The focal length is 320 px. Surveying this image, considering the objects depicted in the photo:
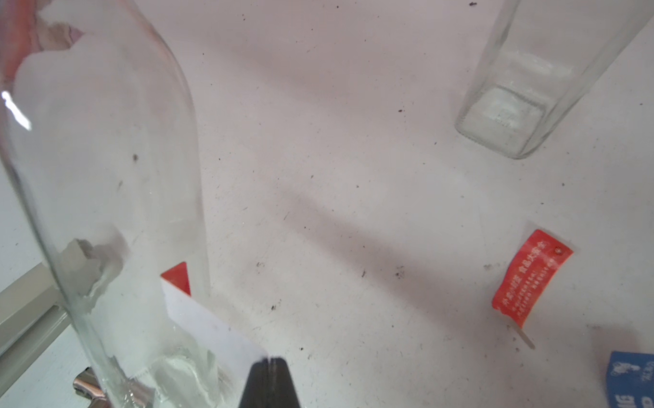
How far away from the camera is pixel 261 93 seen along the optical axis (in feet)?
1.00

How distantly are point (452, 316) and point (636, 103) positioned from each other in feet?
0.65

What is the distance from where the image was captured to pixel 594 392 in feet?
0.67

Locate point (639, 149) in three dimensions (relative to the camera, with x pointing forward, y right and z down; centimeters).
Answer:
(25.5, 20.3, -3.5)

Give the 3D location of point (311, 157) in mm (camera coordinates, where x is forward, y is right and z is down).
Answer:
(273, -16, -37)

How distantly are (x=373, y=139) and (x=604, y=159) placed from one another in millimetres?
150

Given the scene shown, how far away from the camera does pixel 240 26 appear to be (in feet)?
1.13

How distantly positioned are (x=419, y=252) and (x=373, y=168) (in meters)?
0.07

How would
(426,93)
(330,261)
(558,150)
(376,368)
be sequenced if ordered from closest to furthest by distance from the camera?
(376,368)
(330,261)
(558,150)
(426,93)

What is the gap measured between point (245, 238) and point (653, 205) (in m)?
0.27

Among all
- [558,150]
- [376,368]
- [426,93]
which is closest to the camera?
[376,368]

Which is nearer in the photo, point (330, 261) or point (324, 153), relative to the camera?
point (330, 261)

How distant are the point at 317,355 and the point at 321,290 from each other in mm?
39

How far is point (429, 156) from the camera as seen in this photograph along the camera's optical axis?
0.26 m

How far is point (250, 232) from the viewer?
0.25m

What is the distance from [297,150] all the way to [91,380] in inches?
8.82

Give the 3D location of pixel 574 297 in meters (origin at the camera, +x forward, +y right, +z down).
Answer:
(0.222, 0.142, 0.051)

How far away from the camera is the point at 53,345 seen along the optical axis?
0.23 meters

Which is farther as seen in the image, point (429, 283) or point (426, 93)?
point (426, 93)

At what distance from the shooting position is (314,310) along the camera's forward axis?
0.741ft

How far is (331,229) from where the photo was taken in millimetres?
247

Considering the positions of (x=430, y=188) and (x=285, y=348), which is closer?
(x=285, y=348)

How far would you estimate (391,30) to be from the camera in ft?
1.05
